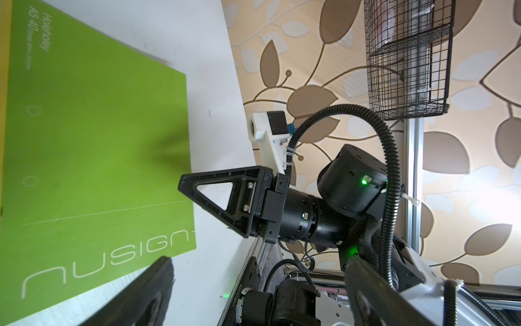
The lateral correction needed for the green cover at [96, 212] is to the left.
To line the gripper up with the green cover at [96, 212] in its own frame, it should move 147 mm left and 23 mm down.
